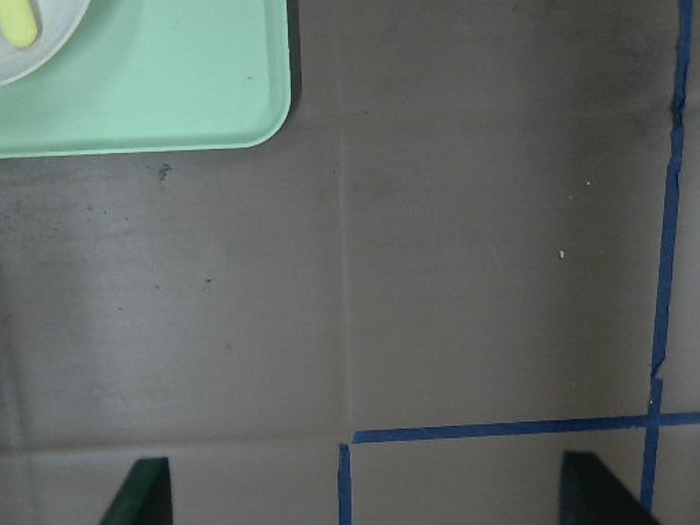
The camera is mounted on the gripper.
### Find the gripper-frame vertical offset from the pointing axis to the mint-green tray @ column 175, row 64.
Up 0.146 m.

### Determine the left-right offset of the mint-green tray from the fingertips.
Left 0.105 m.

### By how much should the gripper move forward to bring its tips level with the mint-green tray?
0.273 m.

